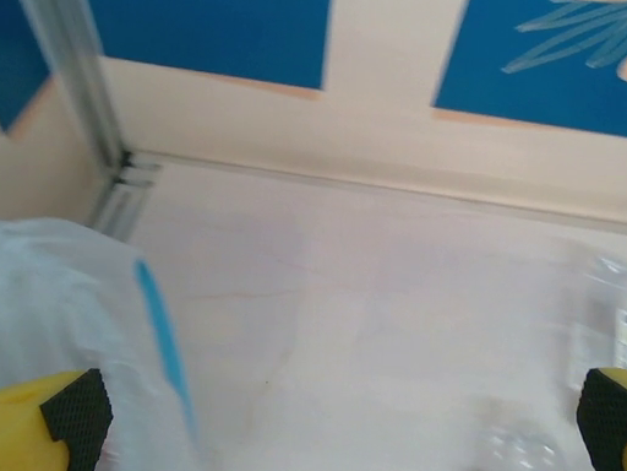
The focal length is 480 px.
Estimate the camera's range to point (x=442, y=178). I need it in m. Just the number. 0.618
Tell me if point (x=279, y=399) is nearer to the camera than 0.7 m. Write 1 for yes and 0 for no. 1
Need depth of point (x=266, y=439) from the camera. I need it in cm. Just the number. 44.4
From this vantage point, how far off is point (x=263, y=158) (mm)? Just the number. 636
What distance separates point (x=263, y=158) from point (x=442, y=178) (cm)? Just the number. 23.5
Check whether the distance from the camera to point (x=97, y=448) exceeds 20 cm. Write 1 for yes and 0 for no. 0
